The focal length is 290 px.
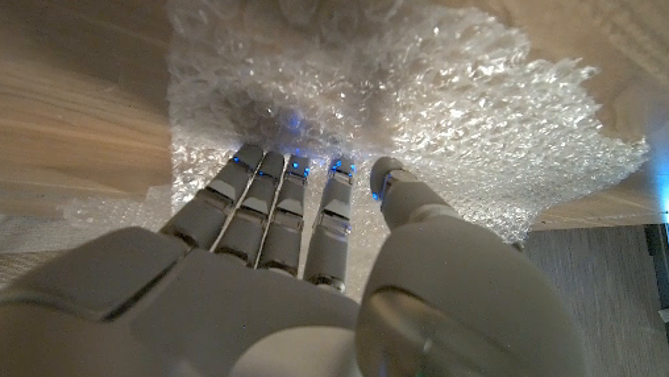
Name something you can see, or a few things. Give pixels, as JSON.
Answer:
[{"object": "bubble wrap", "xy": [416, 71]}]

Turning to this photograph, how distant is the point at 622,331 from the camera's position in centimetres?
156.1

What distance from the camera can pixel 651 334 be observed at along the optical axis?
60.08 inches

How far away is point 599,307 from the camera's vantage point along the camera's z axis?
1614 mm

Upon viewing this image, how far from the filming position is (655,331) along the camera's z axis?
1.525 metres
